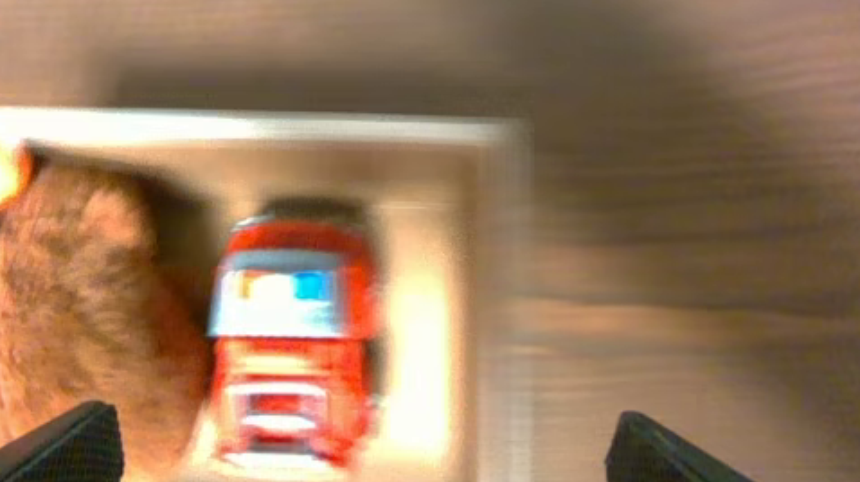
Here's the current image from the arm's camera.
**Question:** If the red toy car were picked up and set down at the plush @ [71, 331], which way would it have moved across the image: left or right?
**Answer:** left

**Question:** Estimate the width of the red toy car: is it above 0.9 inches? Answer yes or no.
**Answer:** Yes

